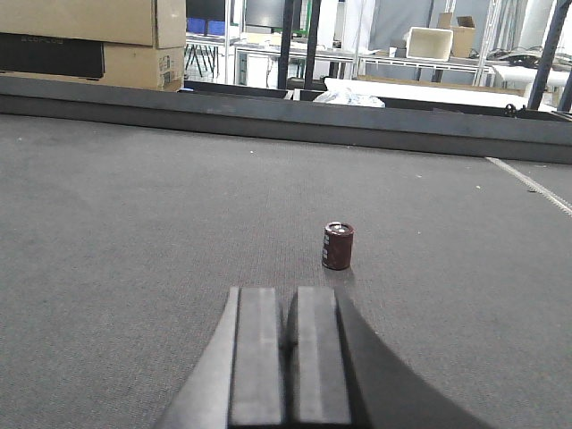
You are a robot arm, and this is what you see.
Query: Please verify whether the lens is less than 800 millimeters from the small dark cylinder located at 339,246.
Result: Yes.
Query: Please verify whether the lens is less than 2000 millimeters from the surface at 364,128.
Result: Yes.
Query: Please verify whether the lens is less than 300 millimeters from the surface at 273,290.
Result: Yes.
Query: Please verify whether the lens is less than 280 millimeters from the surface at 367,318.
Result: No.
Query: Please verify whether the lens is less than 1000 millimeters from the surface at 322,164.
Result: Yes.
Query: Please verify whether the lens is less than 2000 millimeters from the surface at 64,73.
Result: Yes.
